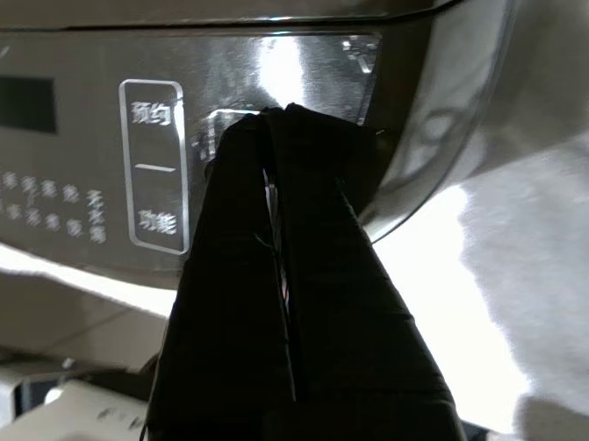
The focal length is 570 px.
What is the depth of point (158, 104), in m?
0.14
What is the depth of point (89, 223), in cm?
16.5
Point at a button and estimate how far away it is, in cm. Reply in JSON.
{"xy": [153, 126], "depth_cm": 14.3}
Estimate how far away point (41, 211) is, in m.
0.18
